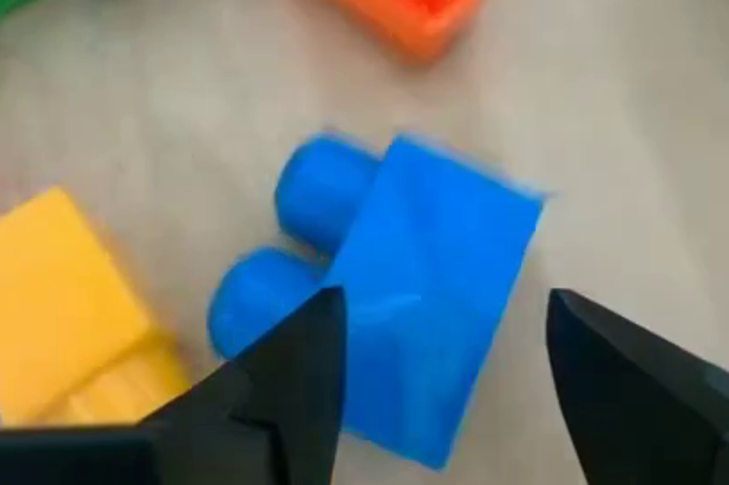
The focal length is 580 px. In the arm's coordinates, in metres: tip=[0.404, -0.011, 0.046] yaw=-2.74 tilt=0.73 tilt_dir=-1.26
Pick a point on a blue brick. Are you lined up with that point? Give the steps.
Blue brick: pixel (412, 290)
Where the gripper would land if lowered vertically: (444, 318)
Offset right in the picture ≈ -0.006 m
Offset up in the picture ≈ 0.006 m
Picture right, in the arm's axes = (cos(yaw), sin(yaw)) = (cos(-2.74), sin(-2.74)) = (-0.920, -0.391)
Picture up, in the arm's axes = (-sin(yaw), cos(yaw)) = (0.391, -0.920)
Move = offset right * picture right + offset up * picture up = -0.006 * (-0.920, -0.391) + 0.006 * (0.391, -0.920) = (0.008, -0.003) m
New position = tip + move = (0.404, -0.011) + (0.008, -0.003) = (0.412, -0.014) m
Distance to move = sqrt(0.008^2 + (-0.003)^2) = 0.009 m
Lined up (within 0.02 m)? 0.009 < 0.02, so yes
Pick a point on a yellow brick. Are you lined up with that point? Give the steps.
Yellow brick: pixel (43, 308)
Where the gripper would land if lowered vertically: (444, 318)
Offset right in the picture ≈ -0.081 m
Offset up in the picture ≈ 0.002 m
Picture right, in the arm's axes = (cos(yaw), sin(yaw)) = (cos(-2.74), sin(-2.74)) = (-0.920, -0.391)
Picture up, in the arm's axes = (-sin(yaw), cos(yaw)) = (0.391, -0.920)
Move = offset right * picture right + offset up * picture up = -0.081 * (-0.920, -0.391) + 0.002 * (0.391, -0.920) = (0.075, 0.030) m
New position = tip + move = (0.404, -0.011) + (0.075, 0.030) = (0.479, 0.019) m
Distance to move = sqrt(0.075^2 + 0.030^2) = 0.081 m
Lined up (within 0.02 m)? 0.081 >= 0.02, so no
